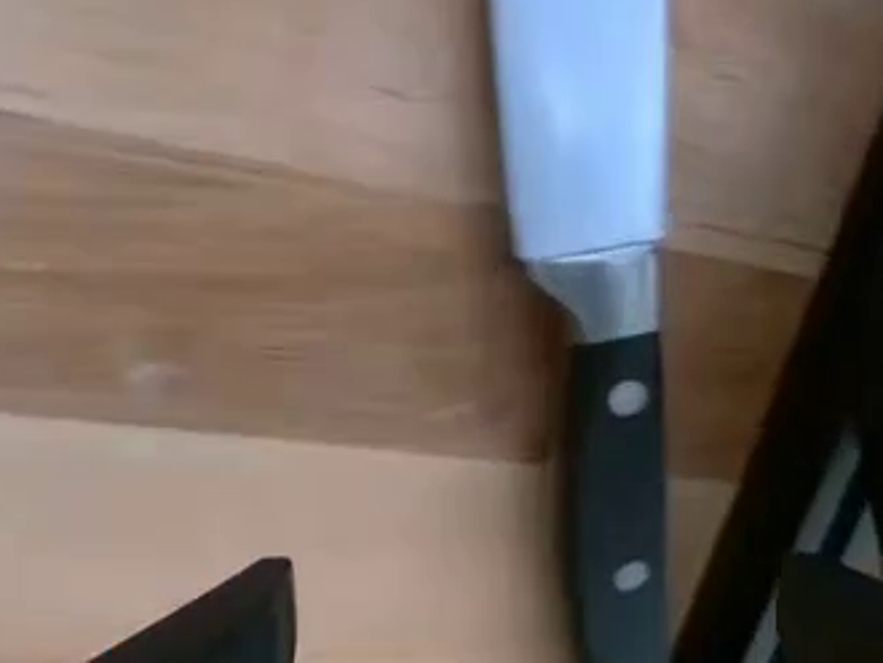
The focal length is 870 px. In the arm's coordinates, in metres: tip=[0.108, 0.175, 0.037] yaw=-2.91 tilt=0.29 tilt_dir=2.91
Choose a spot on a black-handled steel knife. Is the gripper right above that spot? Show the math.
Black-handled steel knife: at (598, 359)
Going straight down, the gripper lands at: (435, 372)
Offset right in the image: about 0.027 m
Offset up in the image: about 0.005 m
Image right, in the arm's axes = (cos(yaw), sin(yaw)) = (cos(-2.91), sin(-2.91)) = (-0.973, -0.230)
Image up, in the arm's axes = (-sin(yaw), cos(yaw)) = (0.230, -0.973)
Move = offset right * image right + offset up * image up = 0.027 * (-0.973, -0.230) + 0.005 * (0.230, -0.973) = (-0.025, -0.011) m
Target = tip + move = (0.108, 0.175) + (-0.025, -0.011) = (0.083, 0.164) m
Distance to move = sqrt((-0.025)^2 + (-0.011)^2) = 0.027 m
Lined up (within 0.02 m)? 0.027 >= 0.02, so no
